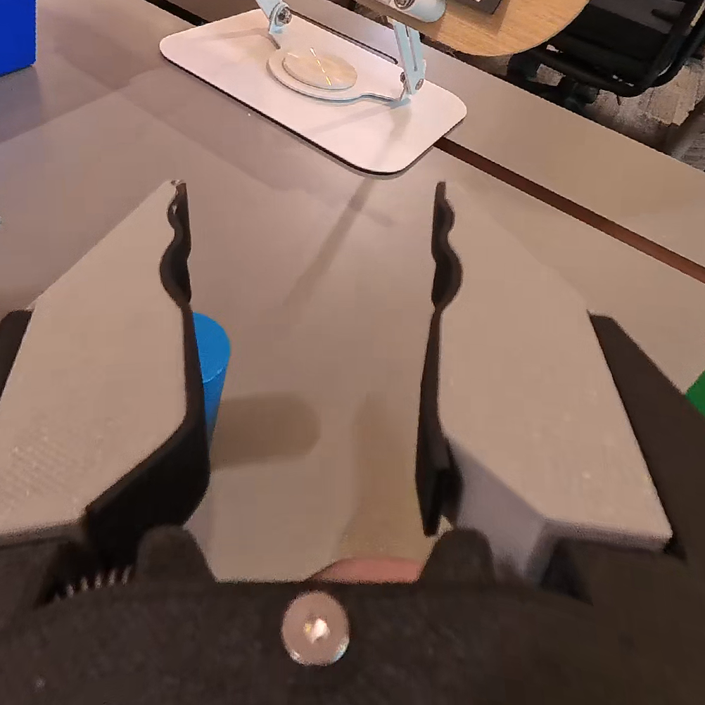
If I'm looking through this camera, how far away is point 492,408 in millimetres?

80 millimeters

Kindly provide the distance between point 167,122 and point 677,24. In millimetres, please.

1717 millimeters

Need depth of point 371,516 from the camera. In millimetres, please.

236 millimeters

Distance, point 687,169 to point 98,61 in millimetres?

500 millimeters

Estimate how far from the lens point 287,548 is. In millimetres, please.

220 millimeters

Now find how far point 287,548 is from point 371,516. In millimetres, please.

35 millimeters

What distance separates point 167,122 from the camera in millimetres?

349 millimeters

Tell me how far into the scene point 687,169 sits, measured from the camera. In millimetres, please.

498 millimeters

